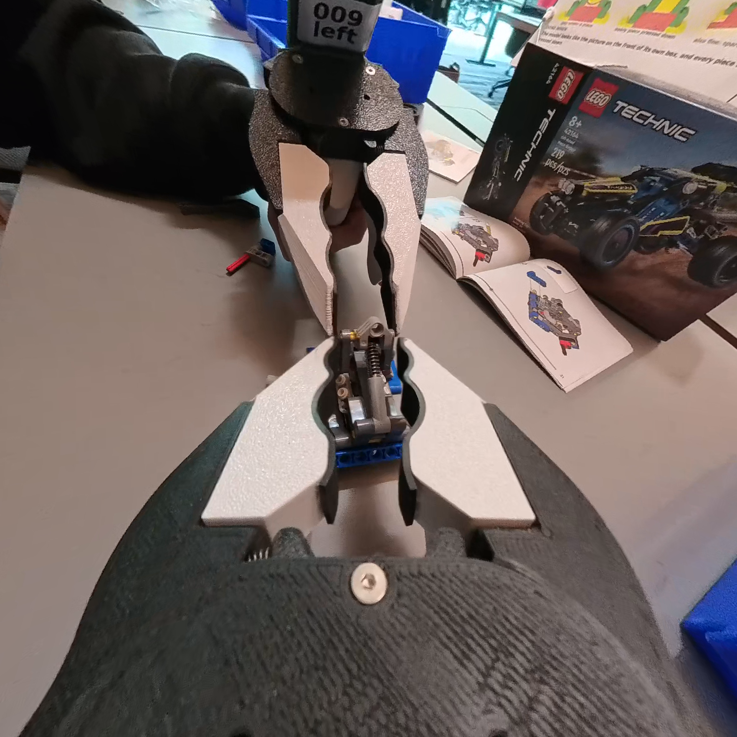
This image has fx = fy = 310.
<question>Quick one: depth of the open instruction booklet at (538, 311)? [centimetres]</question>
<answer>26.8</answer>
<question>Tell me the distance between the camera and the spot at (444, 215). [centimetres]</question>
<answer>33.1</answer>
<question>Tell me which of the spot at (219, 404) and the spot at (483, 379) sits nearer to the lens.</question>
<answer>spot at (219, 404)</answer>
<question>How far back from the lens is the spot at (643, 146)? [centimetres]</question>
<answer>23.8</answer>
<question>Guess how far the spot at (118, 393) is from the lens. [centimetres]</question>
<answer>17.1</answer>
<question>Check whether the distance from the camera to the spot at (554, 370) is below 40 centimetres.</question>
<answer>Yes.</answer>
